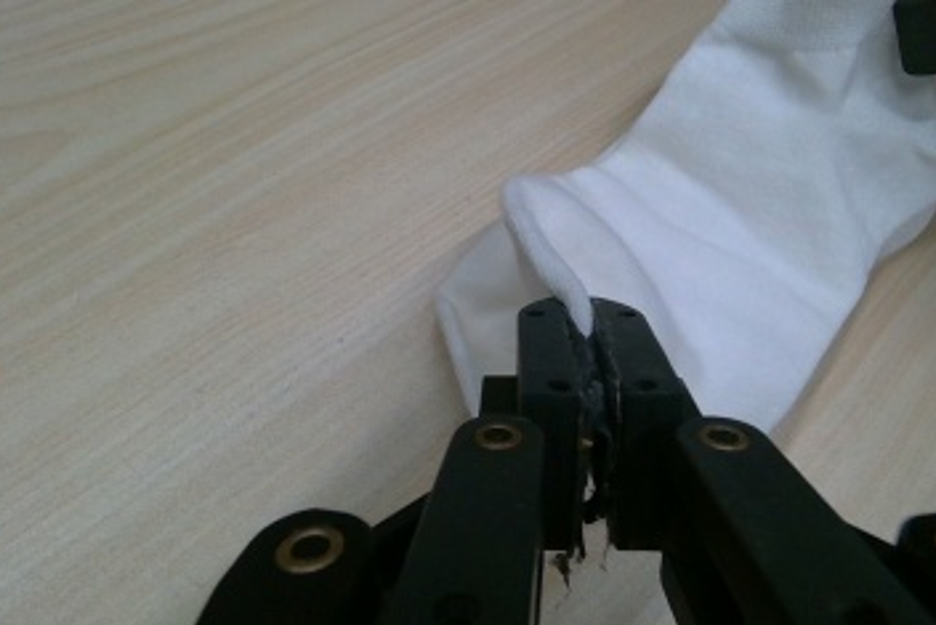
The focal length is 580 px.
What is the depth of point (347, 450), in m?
0.129
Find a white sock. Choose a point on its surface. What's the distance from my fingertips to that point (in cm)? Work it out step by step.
Where the fingertips would meet: pixel (575, 357), depth ≈ 11.4 cm
White sock: pixel (777, 174), depth ≈ 17.4 cm
Forward = object depth - fingertip depth = 17.4 - 11.4 = 6.0 cm
Right of the fingertips ≈ 6.6 cm
Down from the fingertips ≈ -5.1 cm
Total distance = √(forward² + right² + down²) = √(6.0² + 6.6² + (-5.1)²) = 10.3 cm
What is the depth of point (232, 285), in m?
0.143
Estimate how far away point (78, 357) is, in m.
0.130
